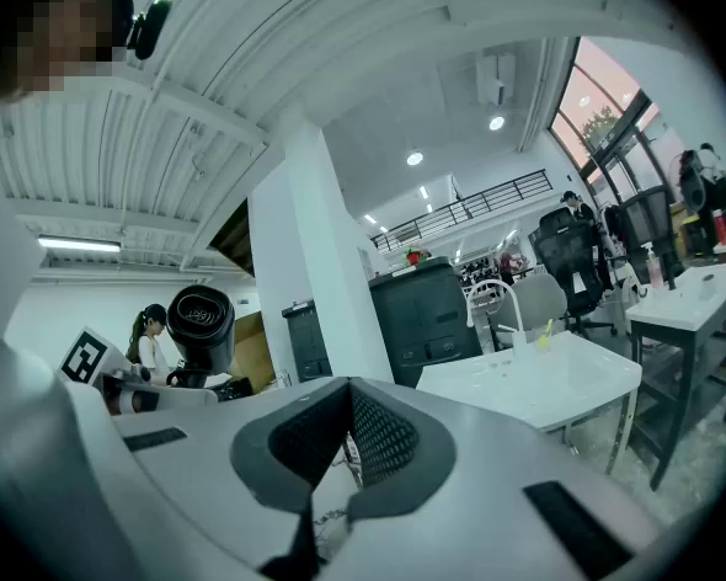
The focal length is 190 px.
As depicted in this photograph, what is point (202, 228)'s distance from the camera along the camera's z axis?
194.2 centimetres

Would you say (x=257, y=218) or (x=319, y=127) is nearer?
(x=319, y=127)

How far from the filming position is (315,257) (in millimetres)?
949

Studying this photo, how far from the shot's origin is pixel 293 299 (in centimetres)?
147.6

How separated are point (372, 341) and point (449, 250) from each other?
645.1cm

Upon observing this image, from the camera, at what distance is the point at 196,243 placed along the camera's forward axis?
7.125 feet

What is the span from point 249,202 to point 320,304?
1.685 m

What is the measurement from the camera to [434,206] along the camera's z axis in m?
6.332

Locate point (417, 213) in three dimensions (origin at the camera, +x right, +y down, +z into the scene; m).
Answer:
(2.090, -2.896, 6.586)

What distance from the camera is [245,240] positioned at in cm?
255.8

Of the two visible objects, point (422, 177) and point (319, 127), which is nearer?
point (319, 127)

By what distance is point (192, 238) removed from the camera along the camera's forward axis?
6.888 ft

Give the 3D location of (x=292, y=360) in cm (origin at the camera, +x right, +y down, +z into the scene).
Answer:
(-59.2, 59.1, 145.4)

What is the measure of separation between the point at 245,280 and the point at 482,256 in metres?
7.363

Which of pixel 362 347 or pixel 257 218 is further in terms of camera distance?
pixel 257 218

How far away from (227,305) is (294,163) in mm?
1277

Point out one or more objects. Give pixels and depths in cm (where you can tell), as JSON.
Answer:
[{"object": "dryer", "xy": [201, 324], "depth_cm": 14.3}, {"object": "sink counter", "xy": [538, 385]}]

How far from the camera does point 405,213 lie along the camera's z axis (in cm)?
654.8
